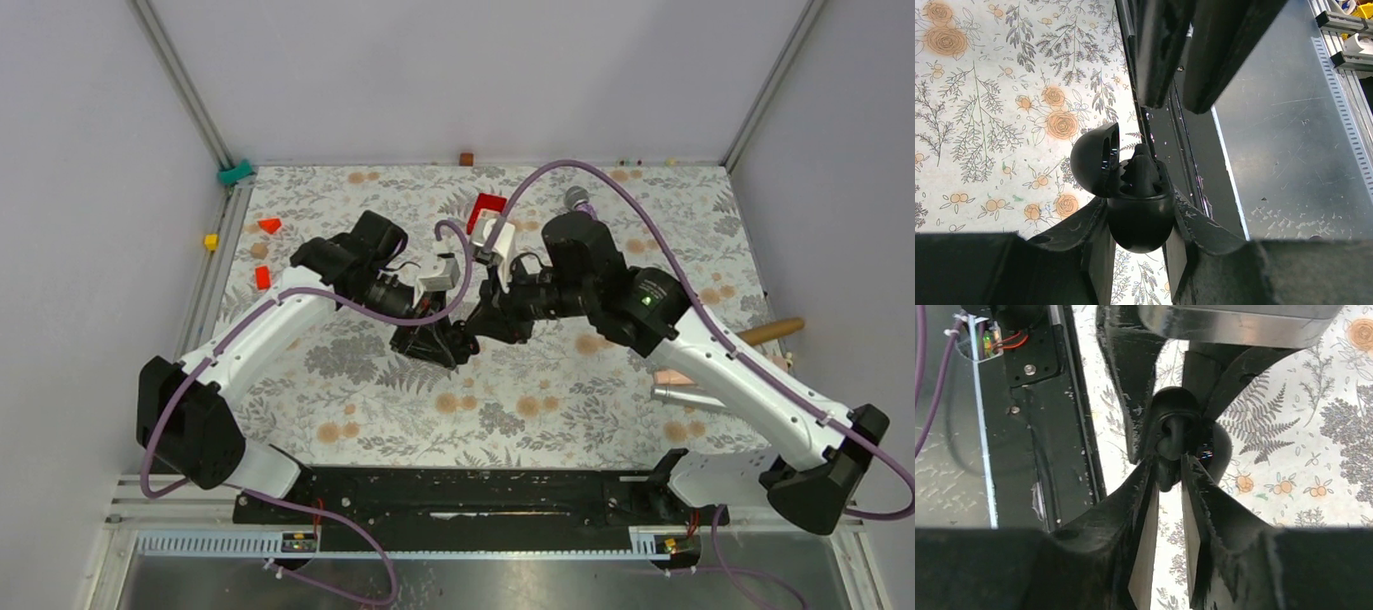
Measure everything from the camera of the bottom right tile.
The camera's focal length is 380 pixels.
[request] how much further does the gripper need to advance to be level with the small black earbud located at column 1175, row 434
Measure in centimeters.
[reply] 2.4 centimeters
